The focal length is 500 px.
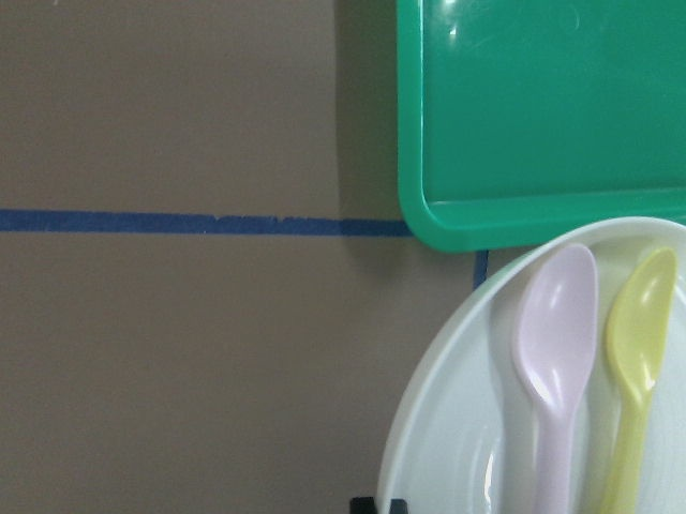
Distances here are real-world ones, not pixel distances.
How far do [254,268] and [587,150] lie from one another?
23.2cm

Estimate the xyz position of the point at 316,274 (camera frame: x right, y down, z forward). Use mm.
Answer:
(-15, 9, 279)

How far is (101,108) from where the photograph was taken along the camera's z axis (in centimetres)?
22.8

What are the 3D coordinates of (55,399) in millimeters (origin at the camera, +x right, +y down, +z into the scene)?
(-140, 69, 241)

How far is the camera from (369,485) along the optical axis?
0.31m

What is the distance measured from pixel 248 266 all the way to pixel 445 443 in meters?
0.14

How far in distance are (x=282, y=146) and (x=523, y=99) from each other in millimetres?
156

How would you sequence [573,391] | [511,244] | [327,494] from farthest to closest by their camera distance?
[327,494]
[511,244]
[573,391]

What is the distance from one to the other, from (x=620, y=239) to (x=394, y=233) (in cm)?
12.7

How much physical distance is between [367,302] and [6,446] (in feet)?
0.64

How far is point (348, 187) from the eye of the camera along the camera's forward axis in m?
0.28

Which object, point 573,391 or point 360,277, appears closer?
point 573,391

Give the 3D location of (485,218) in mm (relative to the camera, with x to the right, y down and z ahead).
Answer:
(80, -23, 281)

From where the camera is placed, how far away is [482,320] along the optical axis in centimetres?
17.8

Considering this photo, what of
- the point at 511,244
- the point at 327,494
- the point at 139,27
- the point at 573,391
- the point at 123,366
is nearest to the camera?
the point at 573,391

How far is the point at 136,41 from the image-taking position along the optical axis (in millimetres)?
229

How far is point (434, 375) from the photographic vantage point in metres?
0.17

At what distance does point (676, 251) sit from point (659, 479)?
94 millimetres

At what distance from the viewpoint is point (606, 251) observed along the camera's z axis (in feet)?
0.63

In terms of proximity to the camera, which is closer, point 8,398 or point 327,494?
point 8,398

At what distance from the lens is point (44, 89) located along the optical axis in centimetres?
21.9

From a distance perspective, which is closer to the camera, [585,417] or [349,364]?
[585,417]

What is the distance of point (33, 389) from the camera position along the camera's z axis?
237 millimetres
